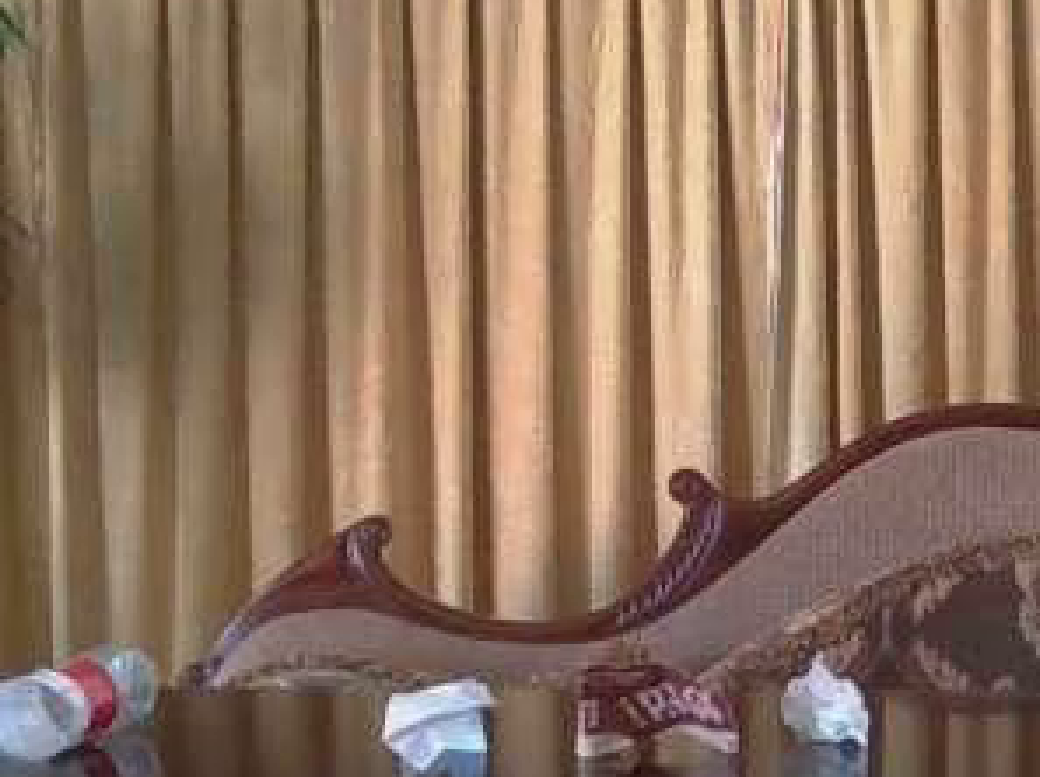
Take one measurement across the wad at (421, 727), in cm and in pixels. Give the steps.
Physical span ≈ 7.4 cm
Edges: (382, 735), (485, 715)
Apparent span = √((485 − 382)² + (735 − 715)²) = 105 px
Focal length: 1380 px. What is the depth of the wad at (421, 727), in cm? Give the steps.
Depth = focal length × physical span / apparent span = 1380 × 7.4 / 105 = 97.3 cm
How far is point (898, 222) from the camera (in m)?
2.896
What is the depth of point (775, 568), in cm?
233.5
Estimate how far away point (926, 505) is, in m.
2.295
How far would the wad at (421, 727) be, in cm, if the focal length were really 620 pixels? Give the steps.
Depth = focal length × physical span / apparent span = 620 × 7.4 / 105 = 43.7 cm
